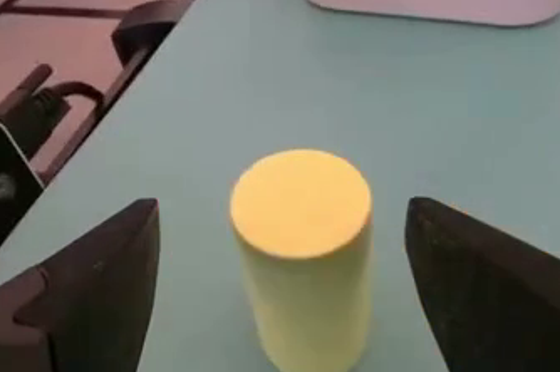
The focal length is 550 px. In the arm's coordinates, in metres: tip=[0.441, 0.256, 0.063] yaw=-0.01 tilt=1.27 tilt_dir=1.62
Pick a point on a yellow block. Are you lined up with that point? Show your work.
Yellow block: at (302, 196)
Going straight down, the gripper lands at: (286, 242)
Offset right in the picture ~ 0.005 m
Offset up in the picture ~ 0.009 m
Picture right, in the arm's axes = (cos(yaw), sin(yaw)) = (cos(-0.01), sin(-0.01)) = (1.000, -0.010)
Picture up, in the arm's axes = (-sin(yaw), cos(yaw)) = (0.010, 1.000)
Move = offset right * picture right + offset up * picture up = 0.005 * (1.000, -0.010) + 0.009 * (0.010, 1.000) = (0.005, 0.009) m
Target = tip + move = (0.441, 0.256) + (0.005, 0.009) = (0.446, 0.265) m
Length of the move = sqrt(0.005**2 + 0.009**2) = 0.010 m
Lined up (within 0.02 m)? 0.010 < 0.02, so yes
